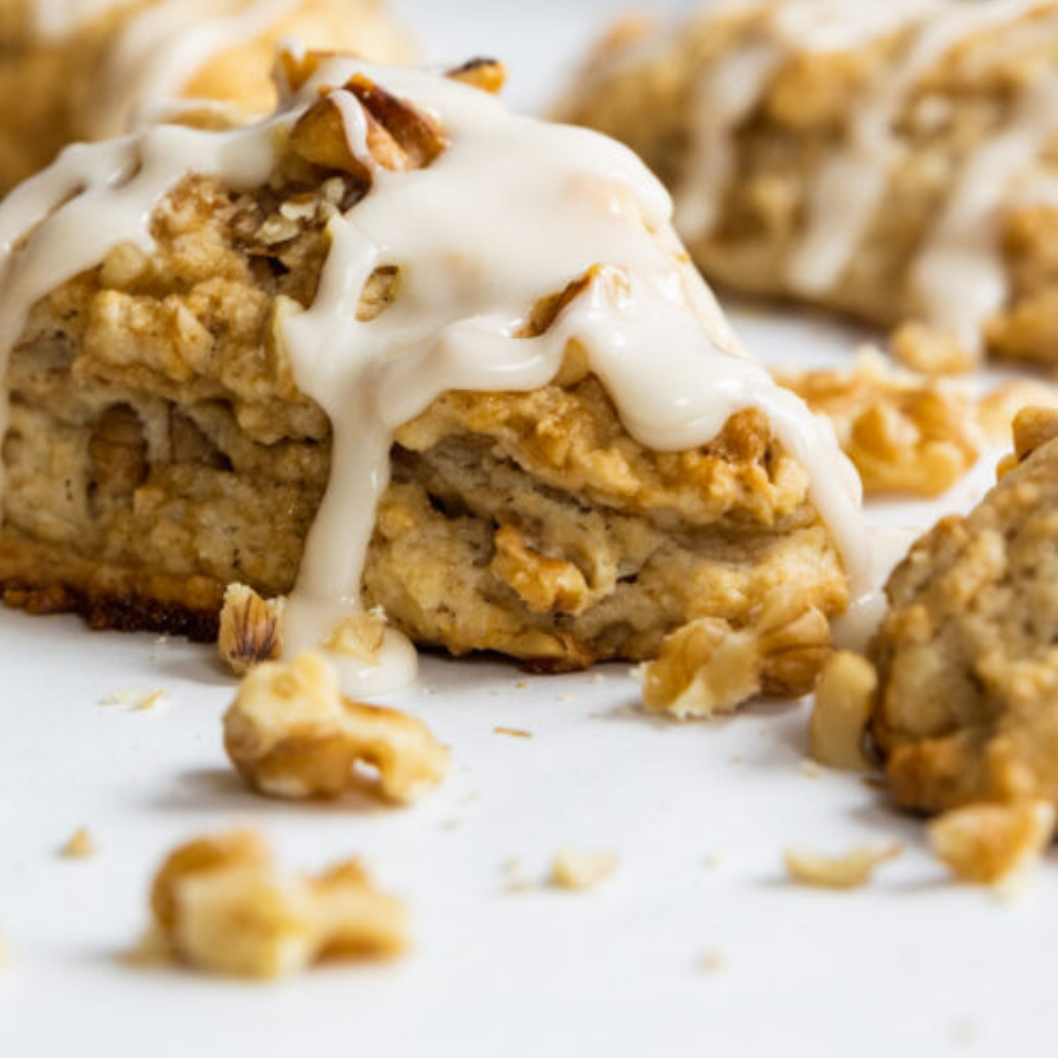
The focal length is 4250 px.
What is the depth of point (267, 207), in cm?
42.6
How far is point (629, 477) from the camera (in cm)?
40.1
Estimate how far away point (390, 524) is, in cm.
40.8
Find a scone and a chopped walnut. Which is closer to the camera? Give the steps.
Scone: at (356, 388), depth ≈ 40.8 cm
Chopped walnut: at (267, 912), depth ≈ 35.3 cm
Compare the depths: 35.3 < 40.8
Closer: chopped walnut
